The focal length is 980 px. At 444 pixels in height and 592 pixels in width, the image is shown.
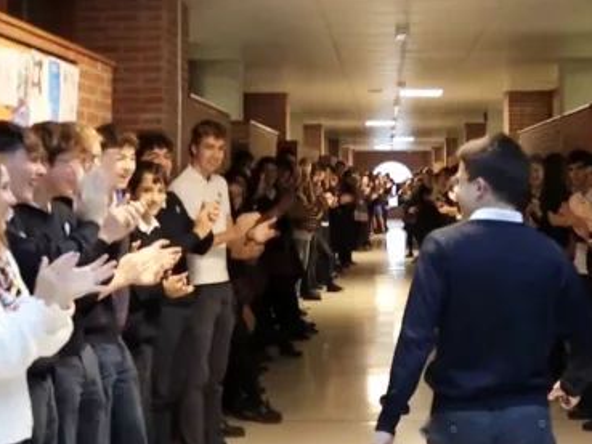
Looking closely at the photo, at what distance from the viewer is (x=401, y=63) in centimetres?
1183

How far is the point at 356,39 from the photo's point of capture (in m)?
9.96

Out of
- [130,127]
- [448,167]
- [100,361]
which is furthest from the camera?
[448,167]

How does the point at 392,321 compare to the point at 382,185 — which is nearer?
the point at 392,321

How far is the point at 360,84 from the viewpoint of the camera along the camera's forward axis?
47.0 feet

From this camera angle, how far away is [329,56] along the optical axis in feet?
37.5

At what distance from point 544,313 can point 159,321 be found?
2.29 metres

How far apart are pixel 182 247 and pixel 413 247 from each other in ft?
44.7

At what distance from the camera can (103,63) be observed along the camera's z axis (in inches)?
226

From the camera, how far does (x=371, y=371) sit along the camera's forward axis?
725 centimetres

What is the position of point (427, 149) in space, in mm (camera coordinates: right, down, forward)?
(4897, -2687, 36443)

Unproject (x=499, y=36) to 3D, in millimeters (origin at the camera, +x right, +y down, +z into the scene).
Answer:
(2044, -1867, 9795)

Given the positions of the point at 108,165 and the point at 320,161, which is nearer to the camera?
the point at 108,165

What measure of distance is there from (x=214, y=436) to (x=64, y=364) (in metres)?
1.78

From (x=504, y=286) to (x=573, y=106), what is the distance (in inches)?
383

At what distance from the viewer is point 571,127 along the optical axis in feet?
28.5

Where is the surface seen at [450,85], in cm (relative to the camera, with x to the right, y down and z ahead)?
(226, -200, 1438)

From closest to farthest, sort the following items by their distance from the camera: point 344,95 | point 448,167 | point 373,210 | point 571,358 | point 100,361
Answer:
point 571,358, point 100,361, point 448,167, point 344,95, point 373,210

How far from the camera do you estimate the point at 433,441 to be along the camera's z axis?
2.66 meters

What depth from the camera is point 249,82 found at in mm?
14349

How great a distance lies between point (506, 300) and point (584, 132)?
20.1 feet

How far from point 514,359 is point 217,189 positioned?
2.78 metres

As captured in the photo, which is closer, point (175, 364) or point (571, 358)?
point (571, 358)
